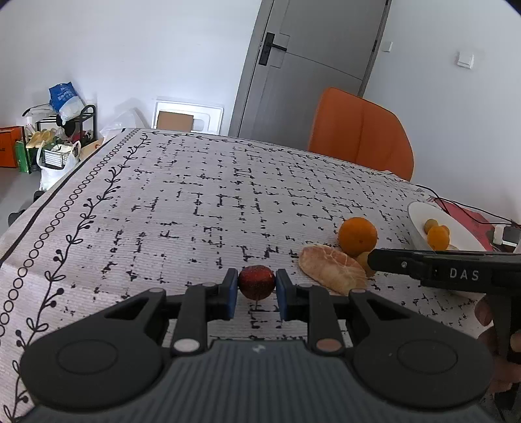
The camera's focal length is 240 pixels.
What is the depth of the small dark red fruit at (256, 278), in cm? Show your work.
True size ≈ 2.3 cm
Opposite edges: (256, 265), (256, 302)
Size in the image = 302 - 265 = 37 px
Distance = focal length × true size / size in the image = 240 × 2.3 / 37 = 14.9 cm
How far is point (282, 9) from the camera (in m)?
1.13
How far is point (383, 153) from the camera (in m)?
0.79
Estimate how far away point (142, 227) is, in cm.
20.0
